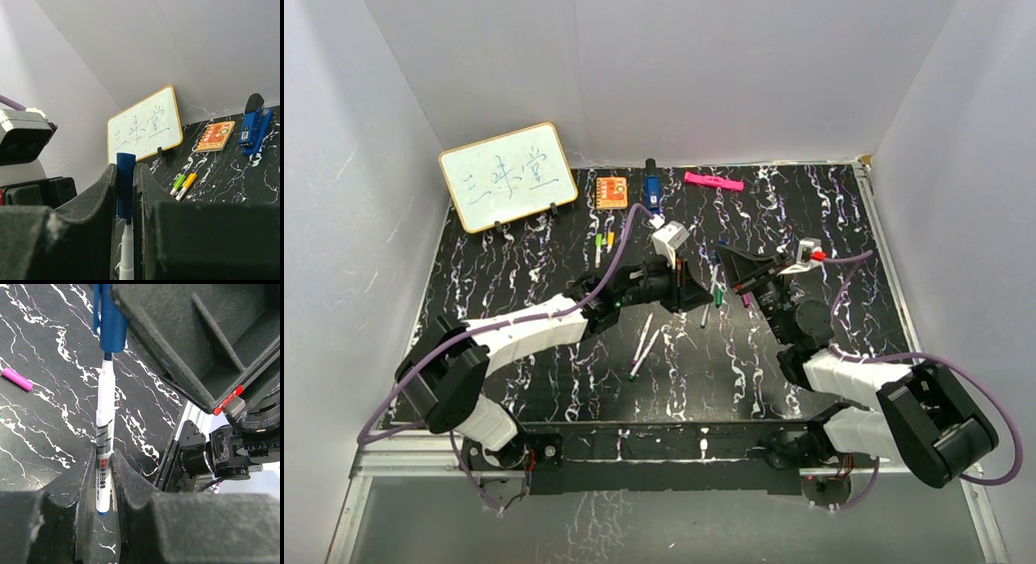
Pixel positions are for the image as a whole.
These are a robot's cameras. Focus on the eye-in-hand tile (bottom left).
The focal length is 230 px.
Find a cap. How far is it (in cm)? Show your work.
Position in the image: (111, 319)
Edge pixels: (93, 318), (125, 318)
Size in pixels = 125 − 93 = 32 px
True size ≈ 1.3 cm
Depth = focal length × true size ÷ size in pixels = 230 × 1.3 ÷ 32 = 9.3 cm
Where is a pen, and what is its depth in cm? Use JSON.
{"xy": [105, 430], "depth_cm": 12.4}
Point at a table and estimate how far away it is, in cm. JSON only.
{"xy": [11, 459], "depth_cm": 28.1}
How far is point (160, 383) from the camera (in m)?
0.503
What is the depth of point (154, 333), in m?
0.089
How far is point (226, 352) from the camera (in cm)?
10.8
